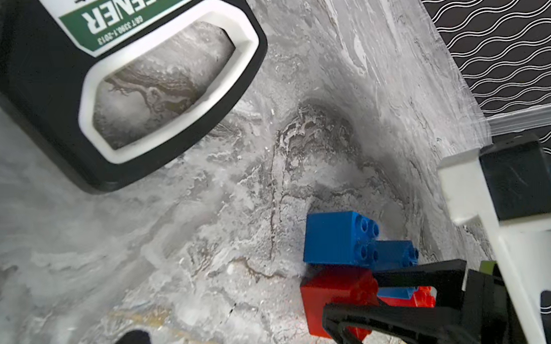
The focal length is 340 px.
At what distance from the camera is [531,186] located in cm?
13.8

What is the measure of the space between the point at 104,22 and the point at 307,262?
0.170m

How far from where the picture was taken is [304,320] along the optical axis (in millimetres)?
225

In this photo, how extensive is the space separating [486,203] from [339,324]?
0.348 feet

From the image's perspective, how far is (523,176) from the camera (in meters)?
0.139

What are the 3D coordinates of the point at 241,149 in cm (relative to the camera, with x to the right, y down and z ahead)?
(-2.0, -1.3, 20.4)

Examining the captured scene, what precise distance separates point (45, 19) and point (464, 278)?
0.785 feet

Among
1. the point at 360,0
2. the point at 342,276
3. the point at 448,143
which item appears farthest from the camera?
the point at 448,143

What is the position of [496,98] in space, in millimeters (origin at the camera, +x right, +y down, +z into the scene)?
(540, -168, 781)

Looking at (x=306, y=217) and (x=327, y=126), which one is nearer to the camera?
(x=306, y=217)

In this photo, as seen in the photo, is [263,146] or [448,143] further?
[448,143]

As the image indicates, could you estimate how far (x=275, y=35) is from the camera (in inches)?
9.53

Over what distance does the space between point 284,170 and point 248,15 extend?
9.3 cm

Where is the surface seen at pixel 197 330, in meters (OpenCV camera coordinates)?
(-0.037, 0.071, 0.169)

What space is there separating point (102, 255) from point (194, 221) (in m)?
0.044

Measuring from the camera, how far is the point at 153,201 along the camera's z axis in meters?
0.161

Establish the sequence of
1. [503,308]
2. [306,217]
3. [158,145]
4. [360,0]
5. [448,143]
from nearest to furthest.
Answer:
[158,145] < [503,308] < [306,217] < [360,0] < [448,143]

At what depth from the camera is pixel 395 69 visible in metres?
0.407

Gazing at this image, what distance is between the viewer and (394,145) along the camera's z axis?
372mm

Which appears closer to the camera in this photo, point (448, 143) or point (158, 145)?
point (158, 145)

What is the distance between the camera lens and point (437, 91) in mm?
522

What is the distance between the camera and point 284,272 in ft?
0.712
